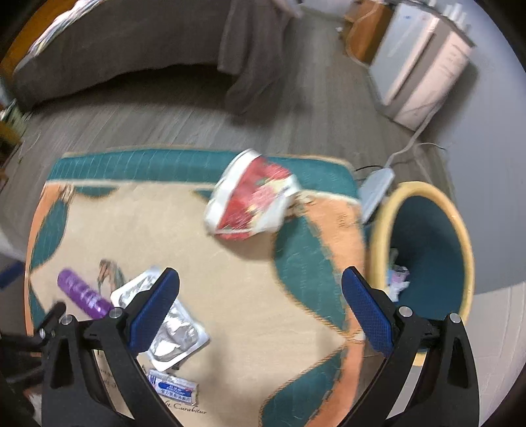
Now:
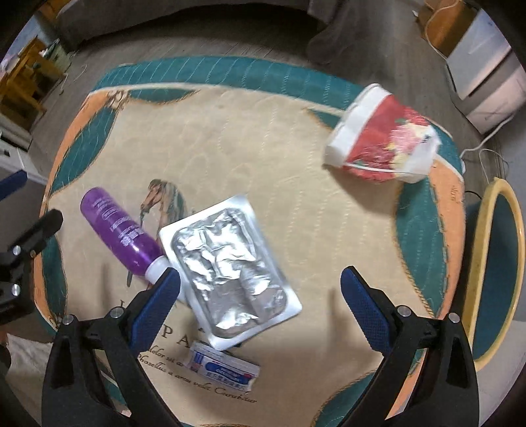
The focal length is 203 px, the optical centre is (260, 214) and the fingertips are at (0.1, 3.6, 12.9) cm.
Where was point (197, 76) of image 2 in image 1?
[117, 173]
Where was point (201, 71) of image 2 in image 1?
[120, 168]
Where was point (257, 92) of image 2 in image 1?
[157, 183]
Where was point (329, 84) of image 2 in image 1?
[208, 162]
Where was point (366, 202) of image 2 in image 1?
[245, 253]
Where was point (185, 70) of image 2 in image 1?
[109, 167]
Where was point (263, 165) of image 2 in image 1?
[167, 241]
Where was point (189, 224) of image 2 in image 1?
[127, 289]
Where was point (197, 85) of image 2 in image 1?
[118, 182]
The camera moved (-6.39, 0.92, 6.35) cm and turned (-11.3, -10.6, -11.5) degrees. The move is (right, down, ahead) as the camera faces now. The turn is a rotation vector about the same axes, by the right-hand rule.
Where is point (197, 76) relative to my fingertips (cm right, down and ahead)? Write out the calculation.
In image 1: (117, 173)
Lens distortion: too large to triangulate
Depth by eye ≈ 16.0 cm
Right of the camera ≈ -6.3 cm
Down from the camera ≈ -13.8 cm
Offset = (right, down, depth) − fingertips = (-6.3, -13.8, 16.0) − (0.1, 3.6, 12.9) = (-6.4, -17.4, 3.1) cm
Would the fingertips close on that exact spot? no
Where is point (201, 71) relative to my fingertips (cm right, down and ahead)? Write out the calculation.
In image 1: (120, 168)
Lens distortion: too large to triangulate
Depth by eye ≈ 16.0 cm
Right of the camera ≈ -5.9 cm
Down from the camera ≈ -14.4 cm
Offset = (right, down, depth) − fingertips = (-5.9, -14.4, 16.0) − (0.1, 3.6, 12.9) = (-6.0, -18.0, 3.1) cm
Would the fingertips close on that exact spot? no
